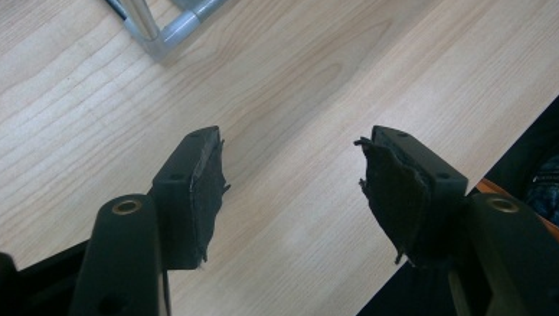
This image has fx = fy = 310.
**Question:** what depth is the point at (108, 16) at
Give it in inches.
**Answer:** Estimated at 7.3 in.

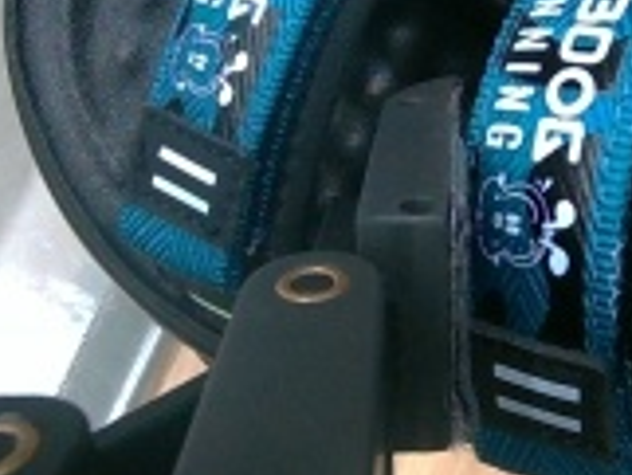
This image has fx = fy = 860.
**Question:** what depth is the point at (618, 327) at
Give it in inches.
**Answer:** Estimated at 3.5 in.

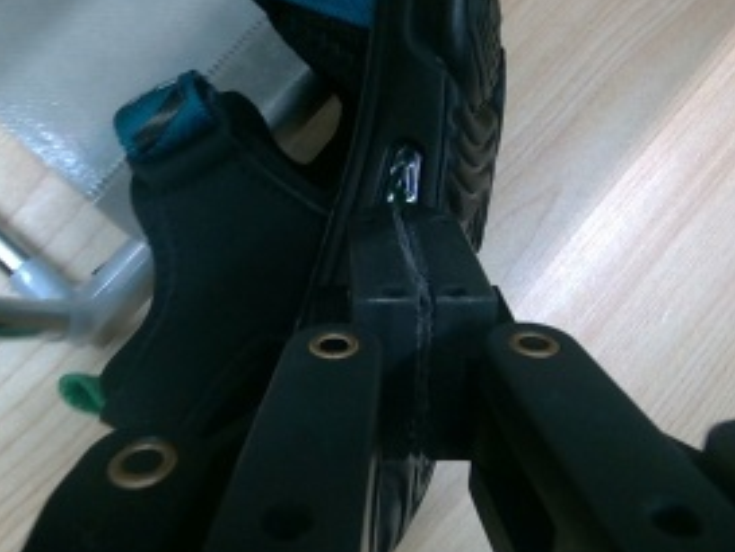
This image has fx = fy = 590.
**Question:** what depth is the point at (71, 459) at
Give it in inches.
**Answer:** Estimated at 6.8 in.

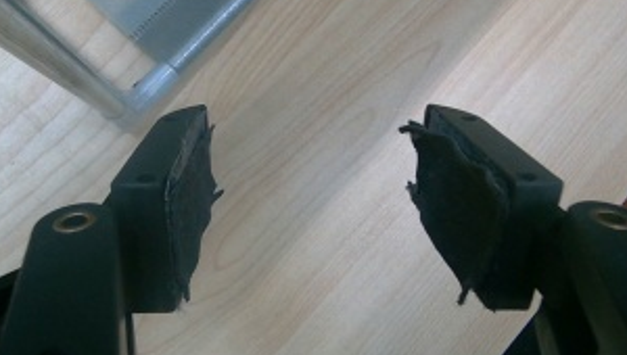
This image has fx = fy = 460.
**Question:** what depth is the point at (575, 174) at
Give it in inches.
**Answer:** Estimated at 9.4 in.

